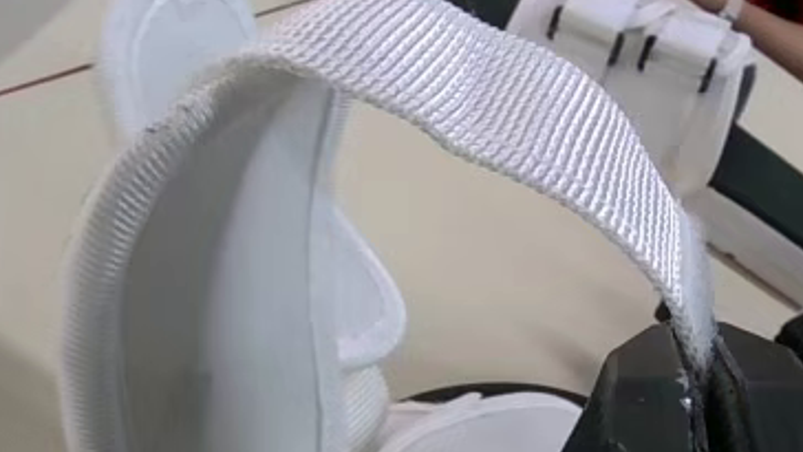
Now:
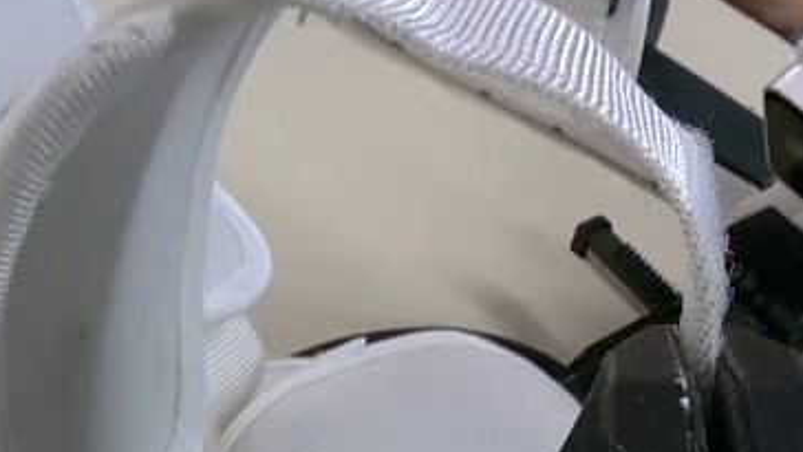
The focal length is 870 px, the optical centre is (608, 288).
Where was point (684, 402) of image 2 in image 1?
on the gripper
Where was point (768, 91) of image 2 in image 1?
out of view
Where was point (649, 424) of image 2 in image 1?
on the gripper
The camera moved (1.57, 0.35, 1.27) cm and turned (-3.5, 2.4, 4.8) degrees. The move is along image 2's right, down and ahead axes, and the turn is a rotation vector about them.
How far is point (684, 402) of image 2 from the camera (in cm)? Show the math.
Match in image 1: it moves with the camera, so can't triangulate
Depth ≈ 7.4 cm
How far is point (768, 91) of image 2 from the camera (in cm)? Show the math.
Match in image 1: out of view, so can't triangulate
Depth ≈ 19.7 cm
